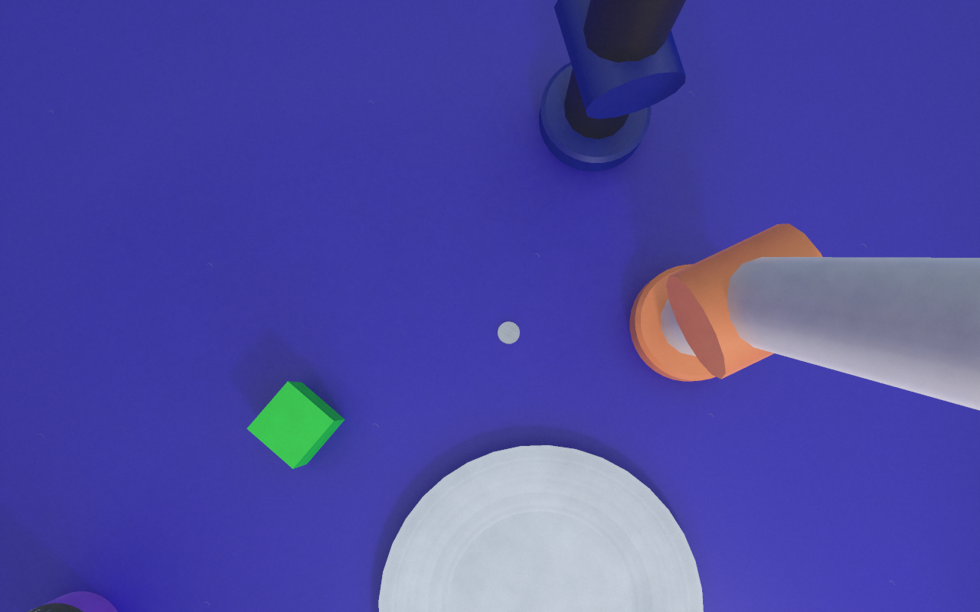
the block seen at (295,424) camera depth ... 0.657 metres.
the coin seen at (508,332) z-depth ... 0.713 metres.
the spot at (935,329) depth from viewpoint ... 0.295 metres.
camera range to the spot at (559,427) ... 0.706 metres.
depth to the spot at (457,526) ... 0.687 metres.
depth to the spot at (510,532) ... 0.692 metres.
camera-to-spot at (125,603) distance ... 0.690 metres.
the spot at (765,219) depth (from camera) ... 0.726 metres.
